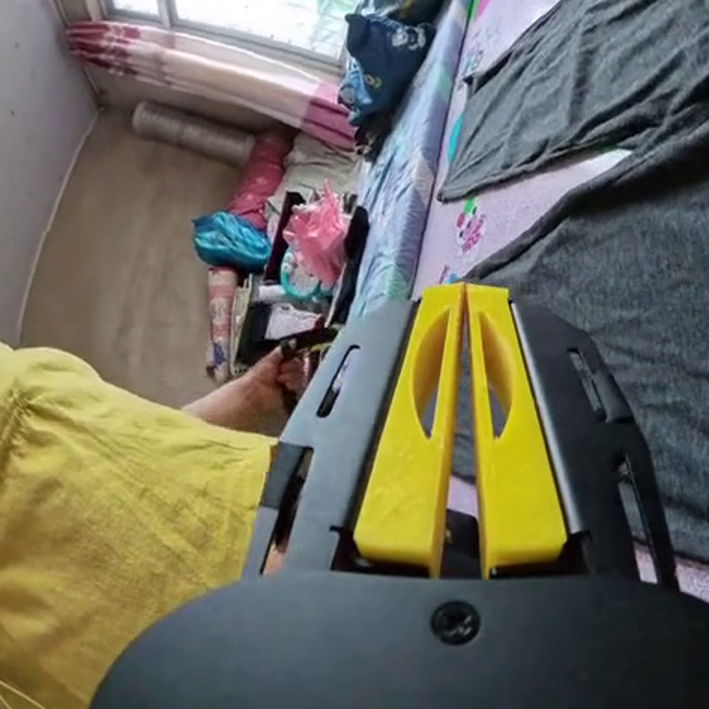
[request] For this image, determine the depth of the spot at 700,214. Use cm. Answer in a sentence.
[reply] From the lens, the spot at 700,214 is about 21.8 centimetres away.
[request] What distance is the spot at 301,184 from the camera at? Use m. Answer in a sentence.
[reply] Measured from the camera, the spot at 301,184 is 2.779 metres away.
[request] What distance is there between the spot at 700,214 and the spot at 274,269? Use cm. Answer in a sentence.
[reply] Measured point to point, the spot at 700,214 and the spot at 274,269 are 208.7 centimetres apart.
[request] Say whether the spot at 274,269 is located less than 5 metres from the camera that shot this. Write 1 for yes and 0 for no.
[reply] 1
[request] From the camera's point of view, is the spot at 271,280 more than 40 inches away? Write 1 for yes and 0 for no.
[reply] 1
